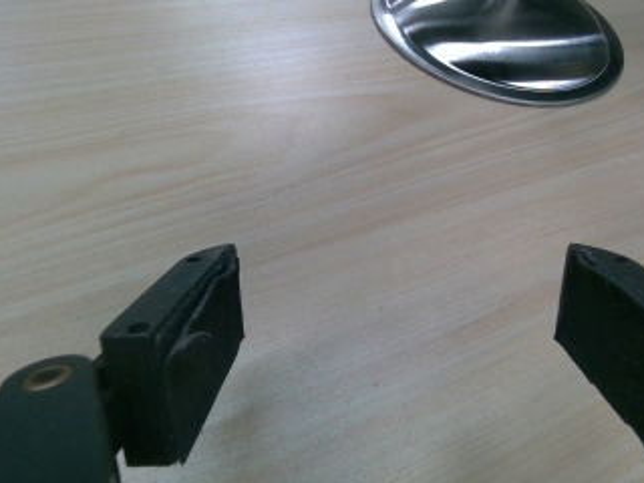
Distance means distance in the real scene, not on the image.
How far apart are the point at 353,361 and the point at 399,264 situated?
0.04 metres

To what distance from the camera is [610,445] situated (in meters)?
0.13

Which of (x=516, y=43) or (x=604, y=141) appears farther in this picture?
(x=516, y=43)

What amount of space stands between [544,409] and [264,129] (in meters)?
0.15

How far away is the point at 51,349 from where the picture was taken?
136 millimetres

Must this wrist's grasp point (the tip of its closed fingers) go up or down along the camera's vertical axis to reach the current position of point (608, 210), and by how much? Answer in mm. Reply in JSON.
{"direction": "up", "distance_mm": 21}

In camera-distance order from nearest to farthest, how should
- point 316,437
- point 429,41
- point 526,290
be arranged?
point 316,437 < point 526,290 < point 429,41

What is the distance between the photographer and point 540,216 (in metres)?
0.17

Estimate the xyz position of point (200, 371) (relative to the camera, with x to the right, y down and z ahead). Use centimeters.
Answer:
(-2.1, 2.2, 7.7)

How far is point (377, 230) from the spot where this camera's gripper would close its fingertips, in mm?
54

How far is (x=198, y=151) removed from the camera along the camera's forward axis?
18.0cm

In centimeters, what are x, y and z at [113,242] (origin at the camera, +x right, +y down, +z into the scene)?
(-7.1, 0.0, 15.6)

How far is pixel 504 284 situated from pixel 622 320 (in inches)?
3.25

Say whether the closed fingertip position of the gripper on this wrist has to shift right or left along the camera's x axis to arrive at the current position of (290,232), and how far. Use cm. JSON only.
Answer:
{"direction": "left", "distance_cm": 3.0}

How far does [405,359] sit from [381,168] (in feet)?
0.27

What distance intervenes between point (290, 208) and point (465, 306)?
0.242 ft

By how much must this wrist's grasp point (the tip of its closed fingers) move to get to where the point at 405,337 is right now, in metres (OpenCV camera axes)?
(0.009, 0.024, 0.030)

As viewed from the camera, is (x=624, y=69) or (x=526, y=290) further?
(x=624, y=69)

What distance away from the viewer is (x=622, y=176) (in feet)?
0.62

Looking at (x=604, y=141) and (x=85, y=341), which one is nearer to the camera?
(x=85, y=341)

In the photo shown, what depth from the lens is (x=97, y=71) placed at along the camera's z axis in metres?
0.20

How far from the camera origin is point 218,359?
84mm

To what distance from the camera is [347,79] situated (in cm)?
21.0

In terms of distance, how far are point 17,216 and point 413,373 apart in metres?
0.14

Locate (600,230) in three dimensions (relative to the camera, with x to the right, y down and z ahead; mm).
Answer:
(115, -5, 170)

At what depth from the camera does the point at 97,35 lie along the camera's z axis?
0.21 metres

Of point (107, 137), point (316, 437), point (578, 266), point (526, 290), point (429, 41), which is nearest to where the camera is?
point (578, 266)
